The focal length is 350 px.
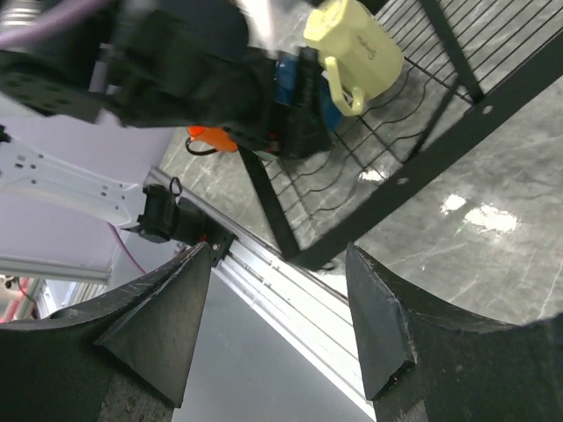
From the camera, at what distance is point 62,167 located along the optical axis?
445 mm

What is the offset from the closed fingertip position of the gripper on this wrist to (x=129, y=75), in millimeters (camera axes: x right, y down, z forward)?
(-98, -106, 74)

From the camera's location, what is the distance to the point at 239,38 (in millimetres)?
211

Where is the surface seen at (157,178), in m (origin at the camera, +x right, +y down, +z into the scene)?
(-0.316, -0.074, 0.833)

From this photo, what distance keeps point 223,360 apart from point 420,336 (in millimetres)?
536

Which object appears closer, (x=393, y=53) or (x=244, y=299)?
(x=393, y=53)

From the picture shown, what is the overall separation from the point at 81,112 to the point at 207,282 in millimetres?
170

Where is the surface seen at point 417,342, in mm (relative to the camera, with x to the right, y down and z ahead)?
(24, 25, 64)

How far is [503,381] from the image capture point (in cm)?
4.3

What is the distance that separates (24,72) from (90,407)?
21.2 centimetres

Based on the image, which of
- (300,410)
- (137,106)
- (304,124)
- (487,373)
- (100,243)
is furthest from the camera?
(100,243)

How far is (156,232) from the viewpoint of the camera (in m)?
0.563

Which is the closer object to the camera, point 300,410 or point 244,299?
point 300,410

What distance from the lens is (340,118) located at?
0.519m

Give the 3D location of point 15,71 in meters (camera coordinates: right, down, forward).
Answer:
(-0.158, -0.080, 0.197)

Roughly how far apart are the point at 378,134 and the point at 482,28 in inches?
6.74

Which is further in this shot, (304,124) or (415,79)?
(415,79)

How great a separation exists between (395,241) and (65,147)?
69.6cm

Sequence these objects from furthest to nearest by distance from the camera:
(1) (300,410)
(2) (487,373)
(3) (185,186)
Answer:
(3) (185,186) → (1) (300,410) → (2) (487,373)

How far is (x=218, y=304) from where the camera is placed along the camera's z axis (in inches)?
22.86

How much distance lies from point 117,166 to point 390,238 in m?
0.671

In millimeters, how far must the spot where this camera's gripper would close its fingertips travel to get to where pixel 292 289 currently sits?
357

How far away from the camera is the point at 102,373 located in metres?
0.065

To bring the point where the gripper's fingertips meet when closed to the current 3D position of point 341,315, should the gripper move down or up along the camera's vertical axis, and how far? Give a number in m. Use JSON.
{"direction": "down", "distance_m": 0.115}

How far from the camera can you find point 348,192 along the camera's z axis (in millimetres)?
477

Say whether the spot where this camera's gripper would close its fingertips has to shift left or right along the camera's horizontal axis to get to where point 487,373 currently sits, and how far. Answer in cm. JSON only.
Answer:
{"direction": "right", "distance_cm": 3.2}

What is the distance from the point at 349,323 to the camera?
42.6 centimetres
